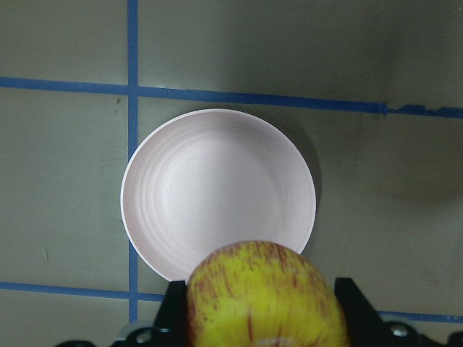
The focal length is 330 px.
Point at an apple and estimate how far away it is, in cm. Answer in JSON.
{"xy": [256, 294], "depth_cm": 11.7}
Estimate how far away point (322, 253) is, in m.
0.38
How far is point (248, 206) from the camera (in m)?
0.36
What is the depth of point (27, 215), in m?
0.38
